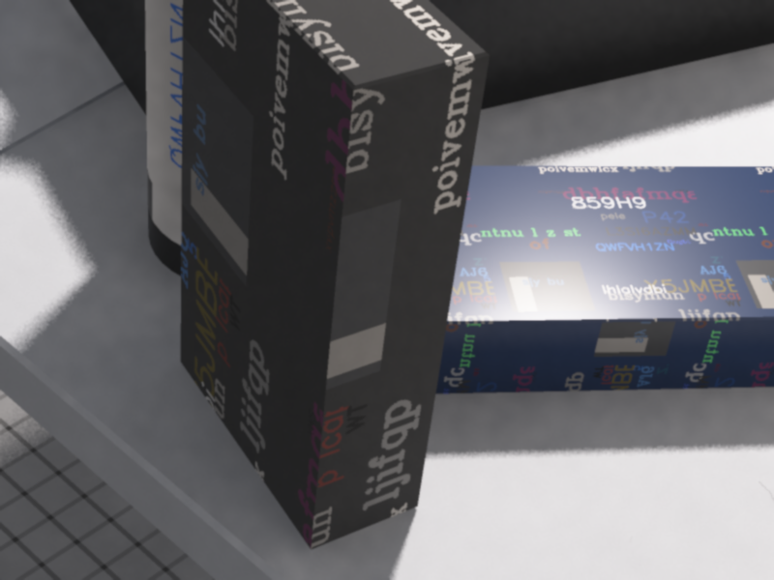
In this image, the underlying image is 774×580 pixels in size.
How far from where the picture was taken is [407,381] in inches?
17.74

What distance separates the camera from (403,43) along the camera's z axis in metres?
0.383

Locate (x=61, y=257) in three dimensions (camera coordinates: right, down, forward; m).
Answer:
(-0.121, -0.012, 0.573)

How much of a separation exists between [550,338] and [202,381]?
0.391 ft

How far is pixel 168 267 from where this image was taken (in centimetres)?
57.3

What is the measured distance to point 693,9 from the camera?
69.3 centimetres

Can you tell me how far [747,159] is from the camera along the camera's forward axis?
663mm

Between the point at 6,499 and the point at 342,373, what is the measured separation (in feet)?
3.159

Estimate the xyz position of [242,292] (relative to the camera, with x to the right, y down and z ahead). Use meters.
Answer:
(-0.044, 0.001, 0.466)

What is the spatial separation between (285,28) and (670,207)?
230mm

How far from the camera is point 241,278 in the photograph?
0.464 m

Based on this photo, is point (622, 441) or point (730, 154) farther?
point (730, 154)

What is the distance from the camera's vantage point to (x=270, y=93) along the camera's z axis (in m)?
0.408

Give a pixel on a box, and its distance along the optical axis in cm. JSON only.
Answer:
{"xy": [324, 239], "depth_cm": 40.5}

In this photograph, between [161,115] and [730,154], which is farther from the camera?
[730,154]

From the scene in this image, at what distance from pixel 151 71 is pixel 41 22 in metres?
0.183

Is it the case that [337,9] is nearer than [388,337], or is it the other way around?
[337,9]

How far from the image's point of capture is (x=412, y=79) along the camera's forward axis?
1.230ft
